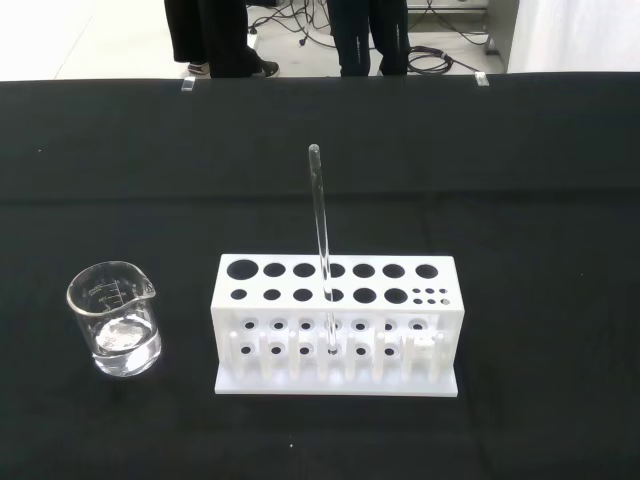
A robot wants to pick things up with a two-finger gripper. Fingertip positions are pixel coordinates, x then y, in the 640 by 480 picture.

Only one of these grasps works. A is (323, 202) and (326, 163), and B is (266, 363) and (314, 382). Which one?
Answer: A

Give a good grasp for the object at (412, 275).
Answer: [[293, 168], [349, 180]]

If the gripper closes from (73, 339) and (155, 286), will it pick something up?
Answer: Yes

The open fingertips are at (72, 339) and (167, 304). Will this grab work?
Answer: Yes

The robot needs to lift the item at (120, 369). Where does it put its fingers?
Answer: [[63, 325], [162, 290]]

